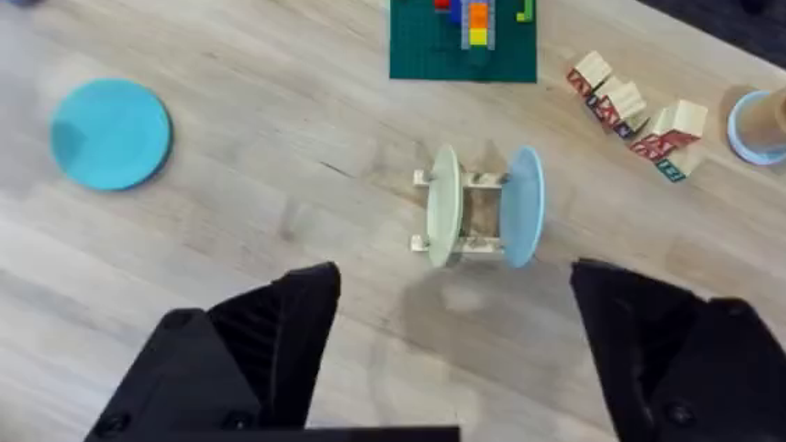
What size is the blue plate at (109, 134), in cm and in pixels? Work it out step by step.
Physical size ~ 11.6 cm
Edges: (52, 134), (170, 134)
Apparent size = 170 - 52 = 118 px
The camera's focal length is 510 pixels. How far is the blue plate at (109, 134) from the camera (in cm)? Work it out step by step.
Depth = focal length * physical size / apparent size = 510 * 11.6 / 118 = 50.1 cm
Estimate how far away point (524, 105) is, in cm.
55.4
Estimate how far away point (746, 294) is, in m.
0.554
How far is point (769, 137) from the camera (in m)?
0.518
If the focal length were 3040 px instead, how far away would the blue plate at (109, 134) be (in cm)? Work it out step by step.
Depth = focal length * physical size / apparent size = 3040 * 11.6 / 118 = 298.8 cm
